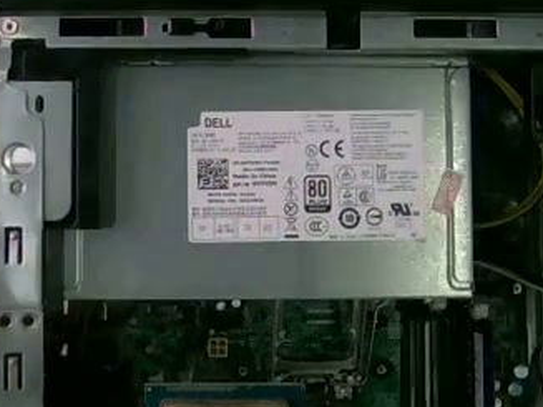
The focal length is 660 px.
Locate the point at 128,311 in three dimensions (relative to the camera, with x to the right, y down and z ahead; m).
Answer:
(-0.077, 0.058, 0.348)

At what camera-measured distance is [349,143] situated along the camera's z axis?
0.22m

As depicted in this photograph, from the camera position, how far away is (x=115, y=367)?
34.2 centimetres

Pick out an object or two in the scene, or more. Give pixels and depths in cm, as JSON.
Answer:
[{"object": "grey power supply", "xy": [271, 191], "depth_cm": 21.6}]

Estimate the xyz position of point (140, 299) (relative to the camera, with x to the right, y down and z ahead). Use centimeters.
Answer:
(-4.3, 3.2, 21.3)

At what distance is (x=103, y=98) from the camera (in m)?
0.20

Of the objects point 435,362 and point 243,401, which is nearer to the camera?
point 243,401

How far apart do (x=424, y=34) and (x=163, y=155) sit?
9.1cm

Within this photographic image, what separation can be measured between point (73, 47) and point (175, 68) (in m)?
0.03

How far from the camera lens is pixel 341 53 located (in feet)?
0.71

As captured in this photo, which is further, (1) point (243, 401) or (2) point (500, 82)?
(2) point (500, 82)

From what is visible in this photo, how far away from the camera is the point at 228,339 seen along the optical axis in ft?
1.17

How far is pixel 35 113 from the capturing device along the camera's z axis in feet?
0.64

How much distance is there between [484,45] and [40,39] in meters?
0.14

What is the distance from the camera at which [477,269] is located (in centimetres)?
37.6

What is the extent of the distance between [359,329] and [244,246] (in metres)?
0.17

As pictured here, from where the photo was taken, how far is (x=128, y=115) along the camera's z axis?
209 mm
